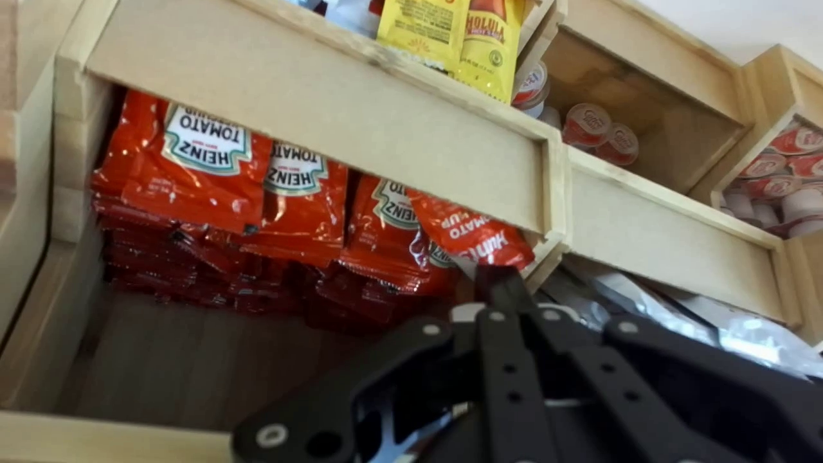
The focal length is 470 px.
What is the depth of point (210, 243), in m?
0.176
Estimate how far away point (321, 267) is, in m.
0.204
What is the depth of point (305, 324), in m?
0.278
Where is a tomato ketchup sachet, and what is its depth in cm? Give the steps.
Pixel: (472, 236)
Endpoints: (459, 255), (476, 212)
Size in the image = sqrt((476 - 459)^2 + (255 - 212)^2) = 46 px
Actual size ≈ 1.7 cm
Distance = focal length * actual size / size in the image = 470 * 1.7 / 46 = 17.4 cm
